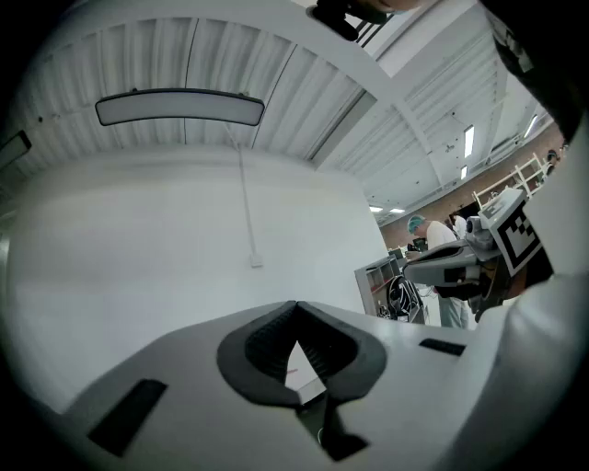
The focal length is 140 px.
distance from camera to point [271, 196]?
1.26 m
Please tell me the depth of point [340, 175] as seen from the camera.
2.00 m
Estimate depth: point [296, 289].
1.05 m
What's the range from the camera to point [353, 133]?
1.30 m
